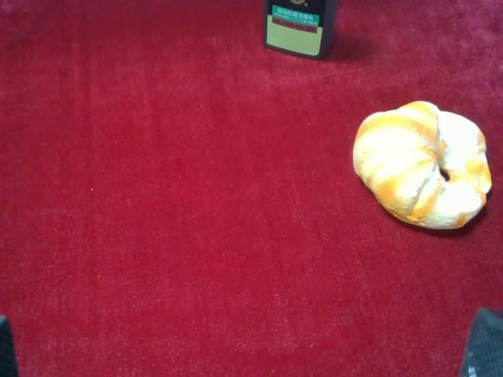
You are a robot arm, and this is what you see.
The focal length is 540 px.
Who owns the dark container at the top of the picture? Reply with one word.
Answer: Unknown
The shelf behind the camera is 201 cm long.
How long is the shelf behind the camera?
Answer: The shelf behind the camera is 201 cm long.
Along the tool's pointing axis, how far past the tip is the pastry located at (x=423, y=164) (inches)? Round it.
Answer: 11 inches.
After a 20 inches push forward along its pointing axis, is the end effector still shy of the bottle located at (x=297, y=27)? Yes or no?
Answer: No.
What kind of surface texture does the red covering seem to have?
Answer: Soft and velvety
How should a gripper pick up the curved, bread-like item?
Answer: Gently, without squeezing hard
